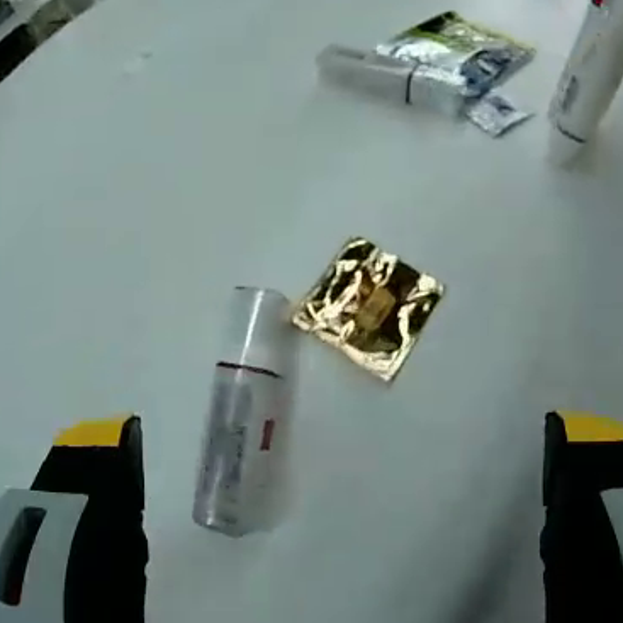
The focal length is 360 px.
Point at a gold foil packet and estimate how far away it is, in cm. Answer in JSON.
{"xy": [370, 304], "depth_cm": 19.5}
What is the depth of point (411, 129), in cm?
25.2
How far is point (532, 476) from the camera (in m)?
0.145
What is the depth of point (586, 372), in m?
0.165
